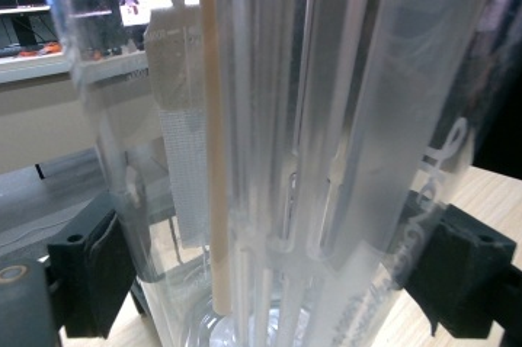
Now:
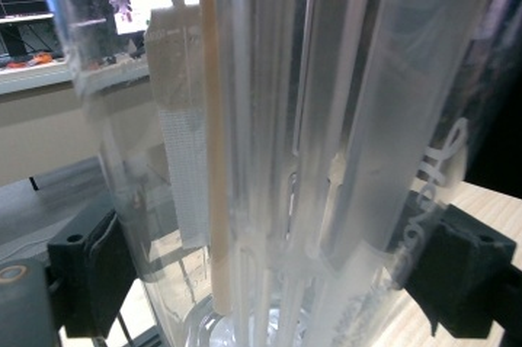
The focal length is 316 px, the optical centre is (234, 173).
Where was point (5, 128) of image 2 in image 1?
[15, 114]
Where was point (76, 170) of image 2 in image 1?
[81, 160]
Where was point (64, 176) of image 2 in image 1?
[70, 166]
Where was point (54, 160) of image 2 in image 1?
[62, 147]
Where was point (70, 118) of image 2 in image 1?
[78, 106]
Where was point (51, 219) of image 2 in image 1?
[57, 206]
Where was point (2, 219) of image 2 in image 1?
[9, 206]
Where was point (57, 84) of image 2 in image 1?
[66, 73]
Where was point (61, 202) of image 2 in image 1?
[67, 190]
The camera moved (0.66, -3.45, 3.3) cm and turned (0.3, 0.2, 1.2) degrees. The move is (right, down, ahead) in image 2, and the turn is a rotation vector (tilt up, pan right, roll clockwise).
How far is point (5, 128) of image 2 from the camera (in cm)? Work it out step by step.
Same point in image 1: (15, 114)
Lens distortion: small
Without the rotation = (15, 114) rotated by (-0.3, -0.2, -1.2) degrees = (12, 120)
Disparity in y = 120 - 128 = -8 px, too small to triangulate
Depth by eye ~ 122.1 cm
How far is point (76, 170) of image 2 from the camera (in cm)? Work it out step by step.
Same point in image 1: (81, 160)
Lens distortion: small
Without the rotation = (81, 160) rotated by (-0.3, -0.2, -1.2) degrees = (79, 165)
Disparity in y = 165 - 170 = -5 px, too small to triangulate
Depth by eye ~ 208.1 cm
